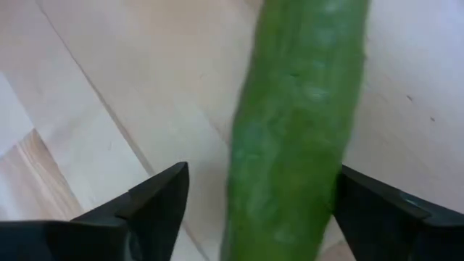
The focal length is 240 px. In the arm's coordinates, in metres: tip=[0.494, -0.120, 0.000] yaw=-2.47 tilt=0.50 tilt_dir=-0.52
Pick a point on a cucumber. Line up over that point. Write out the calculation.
Cucumber: at (297, 130)
Going straight down, the gripper lands at: (256, 174)
Gap right in the picture: about 0.018 m
Gap up in the picture: about 0.018 m
Picture right, in the arm's axes = (cos(yaw), sin(yaw)) = (cos(-2.47), sin(-2.47)) = (-0.783, -0.622)
Picture up, in the arm's axes = (-sin(yaw), cos(yaw)) = (0.622, -0.783)
Move = gap right * picture right + gap up * picture up = 0.018 * (-0.783, -0.622) + 0.018 * (0.622, -0.783) = (-0.003, -0.025) m
Target = tip + move = (0.494, -0.120) + (-0.003, -0.025) = (0.491, -0.145) m
Distance to move = sqrt((-0.003)^2 + (-0.025)^2) = 0.025 m
Lined up to begin with (within 0.02 m)? 0.025 >= 0.02, so no
